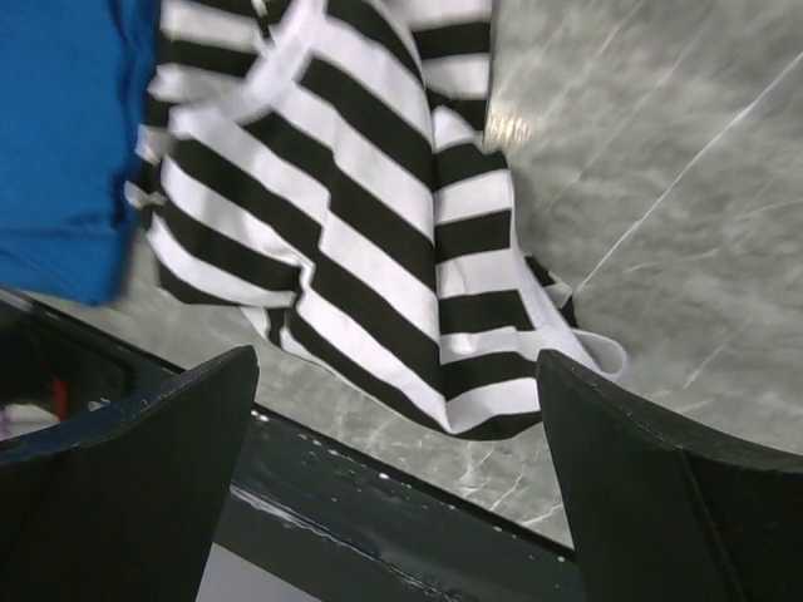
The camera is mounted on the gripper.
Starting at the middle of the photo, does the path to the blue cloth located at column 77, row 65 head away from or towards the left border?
towards
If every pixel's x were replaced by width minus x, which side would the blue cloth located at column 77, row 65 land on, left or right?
right
